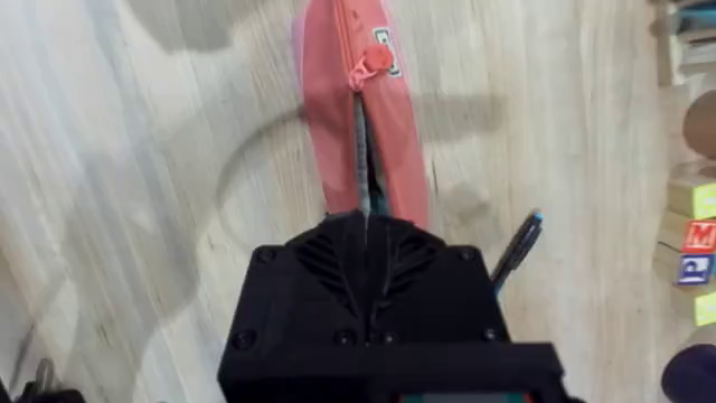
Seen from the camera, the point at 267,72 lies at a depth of 339 mm.
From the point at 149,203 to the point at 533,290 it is 363 mm.
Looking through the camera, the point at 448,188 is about 366 mm away.
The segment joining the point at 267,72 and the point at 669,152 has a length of 360 mm.
